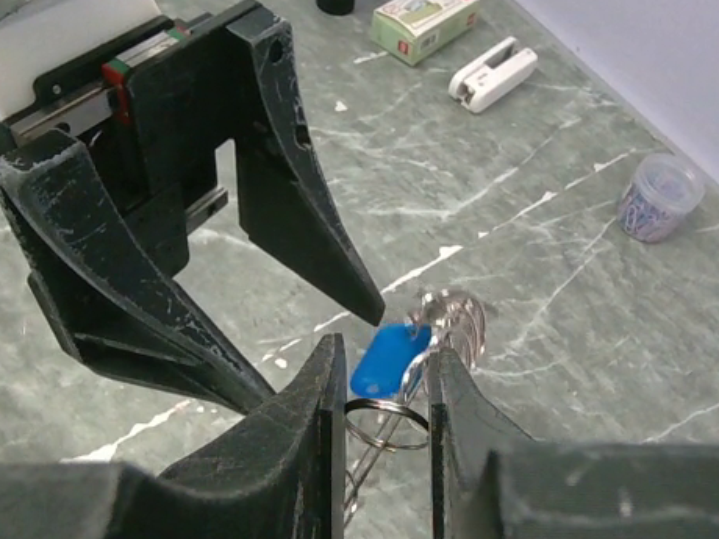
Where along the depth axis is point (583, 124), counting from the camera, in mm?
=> Roughly 605 millimetres.
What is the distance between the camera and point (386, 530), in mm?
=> It's 378 millimetres away.
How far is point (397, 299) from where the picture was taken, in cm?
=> It's about 47 centimetres away.
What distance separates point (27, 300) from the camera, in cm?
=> The camera is 44 centimetres from point (27, 300).
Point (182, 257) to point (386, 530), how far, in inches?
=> Roughly 9 inches.
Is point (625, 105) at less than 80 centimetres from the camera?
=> Yes.
